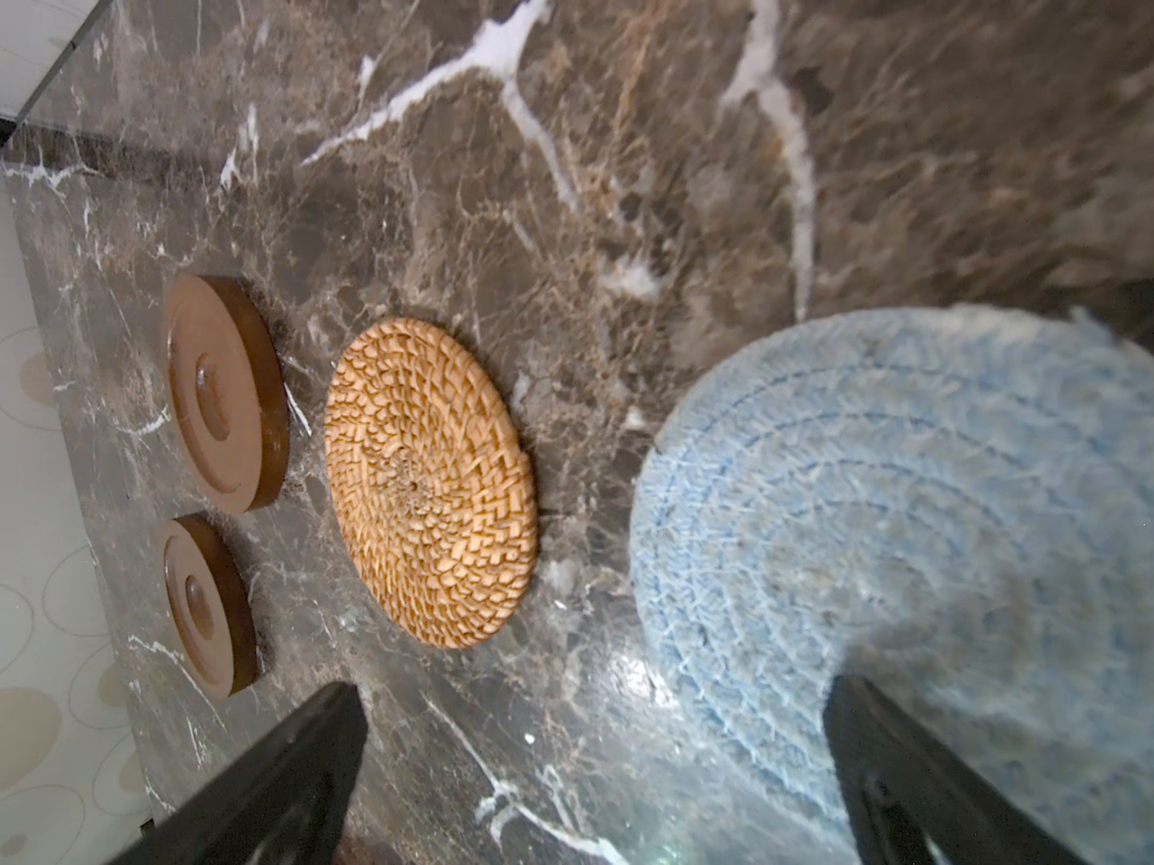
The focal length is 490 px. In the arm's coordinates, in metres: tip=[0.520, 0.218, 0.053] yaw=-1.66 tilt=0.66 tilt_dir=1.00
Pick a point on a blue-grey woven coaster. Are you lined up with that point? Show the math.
Blue-grey woven coaster: pixel (955, 524)
Spot straight below the gripper: (657, 633)
Gap right in the image ≈ 0.054 m
Gap up in the image ≈ 0.038 m
Image right, in the arm's axes = (cos(yaw), sin(yaw)) = (cos(-1.66), sin(-1.66)) = (-0.089, -0.996)
Image up, in the arm's axes = (-sin(yaw), cos(yaw)) = (0.996, -0.089)
Move = gap right * image right + gap up * image up = 0.054 * (-0.089, -0.996) + 0.038 * (0.996, -0.089) = (0.033, -0.057) m
Goal = tip + move = (0.520, 0.218) + (0.033, -0.057) = (0.553, 0.161) m
Distance to move = sqrt(0.033^2 + (-0.057)^2) = 0.066 m
Lined up (within 0.02 m)? 0.066 >= 0.02, so no
